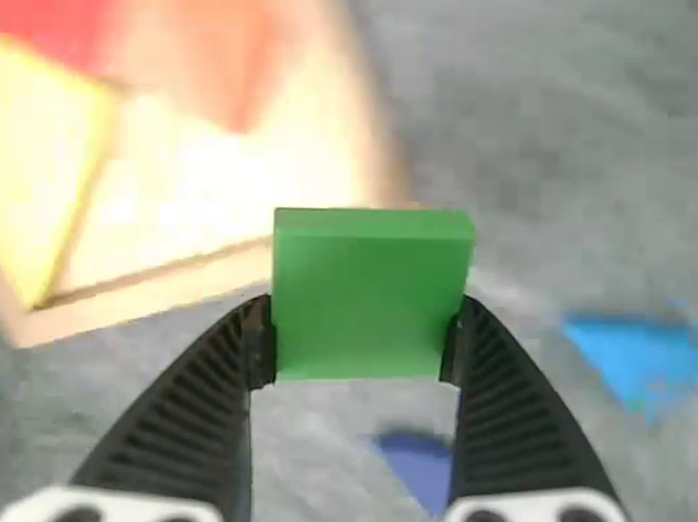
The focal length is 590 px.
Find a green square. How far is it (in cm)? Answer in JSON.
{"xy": [371, 289], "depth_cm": 11.4}
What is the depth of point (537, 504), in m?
0.07
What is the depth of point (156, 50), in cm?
14.9
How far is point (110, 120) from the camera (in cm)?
15.8
